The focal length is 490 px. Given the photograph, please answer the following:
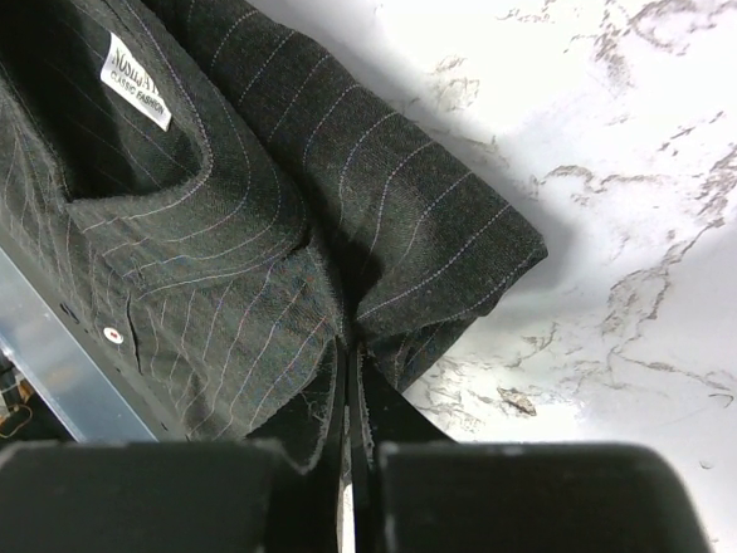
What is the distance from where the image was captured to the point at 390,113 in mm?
123

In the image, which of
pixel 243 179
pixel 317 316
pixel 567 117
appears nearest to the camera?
pixel 567 117

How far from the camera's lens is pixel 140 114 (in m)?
0.17

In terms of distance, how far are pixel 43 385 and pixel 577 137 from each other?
802 mm

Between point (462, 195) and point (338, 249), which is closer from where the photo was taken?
point (462, 195)

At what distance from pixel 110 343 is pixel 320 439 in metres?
0.23

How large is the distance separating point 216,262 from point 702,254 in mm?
126

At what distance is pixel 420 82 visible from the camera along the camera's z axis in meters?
0.12

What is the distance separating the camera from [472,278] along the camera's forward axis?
118mm

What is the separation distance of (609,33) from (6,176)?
0.26 meters

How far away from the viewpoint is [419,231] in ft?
0.39

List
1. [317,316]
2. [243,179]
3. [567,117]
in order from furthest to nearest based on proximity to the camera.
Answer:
[317,316], [243,179], [567,117]

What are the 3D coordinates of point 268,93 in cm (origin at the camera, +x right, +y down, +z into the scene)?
(-2.7, -4.9, 13.1)

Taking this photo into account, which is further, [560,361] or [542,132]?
[560,361]

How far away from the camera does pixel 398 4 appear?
0.380 feet

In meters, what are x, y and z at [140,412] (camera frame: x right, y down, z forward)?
(-0.204, 0.122, 0.429)

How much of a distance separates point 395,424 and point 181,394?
20.9cm

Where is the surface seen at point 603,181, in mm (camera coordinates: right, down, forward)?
(51, -20, 108)

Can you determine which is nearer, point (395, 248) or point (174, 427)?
point (395, 248)

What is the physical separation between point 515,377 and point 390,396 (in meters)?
0.07

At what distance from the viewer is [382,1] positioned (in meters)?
0.12

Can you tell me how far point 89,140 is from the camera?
18.8 cm

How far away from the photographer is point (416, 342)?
14.8 centimetres
